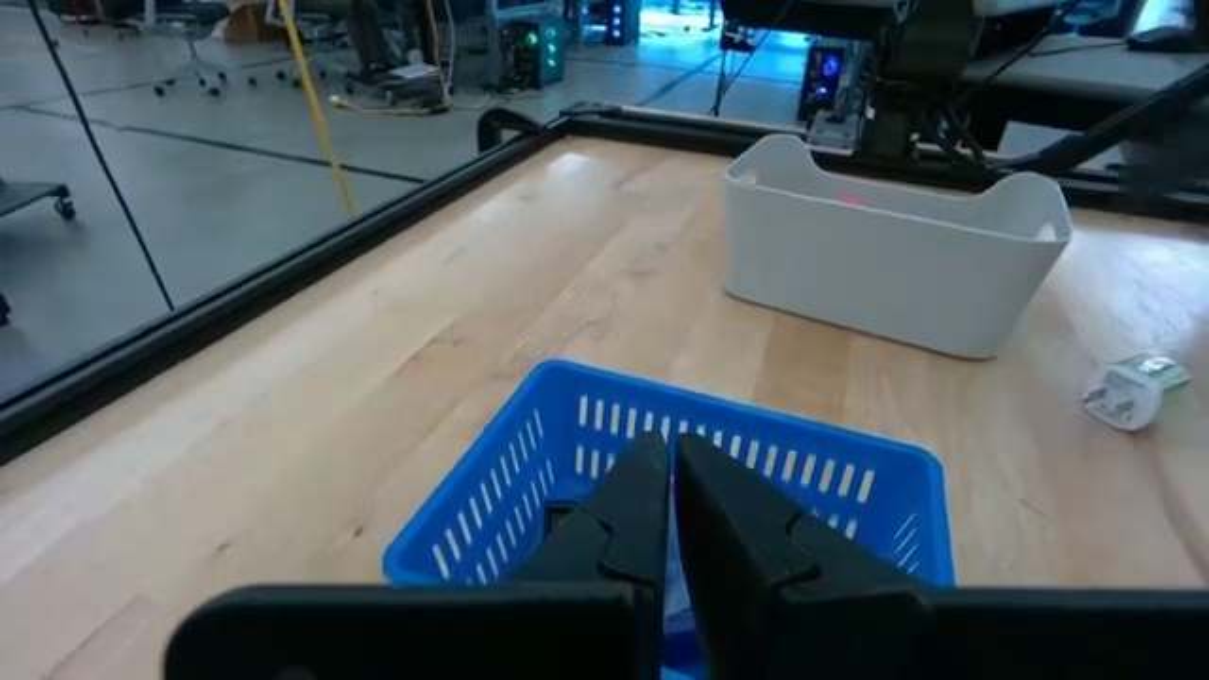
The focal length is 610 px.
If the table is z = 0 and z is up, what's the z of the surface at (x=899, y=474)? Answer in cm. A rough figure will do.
5 centimeters.
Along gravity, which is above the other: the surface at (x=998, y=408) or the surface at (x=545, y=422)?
The surface at (x=545, y=422).
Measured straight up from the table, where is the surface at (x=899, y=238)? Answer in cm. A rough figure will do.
7 centimeters.
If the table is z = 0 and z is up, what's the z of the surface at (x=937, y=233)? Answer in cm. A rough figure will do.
8 centimeters.
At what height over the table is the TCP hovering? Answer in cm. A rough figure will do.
14 centimeters.
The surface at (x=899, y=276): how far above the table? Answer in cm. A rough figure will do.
5 centimeters.
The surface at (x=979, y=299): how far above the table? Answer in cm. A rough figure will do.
4 centimeters.
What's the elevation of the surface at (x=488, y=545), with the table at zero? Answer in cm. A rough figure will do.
2 centimeters.
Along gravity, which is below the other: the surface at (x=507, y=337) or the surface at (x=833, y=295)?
The surface at (x=507, y=337).
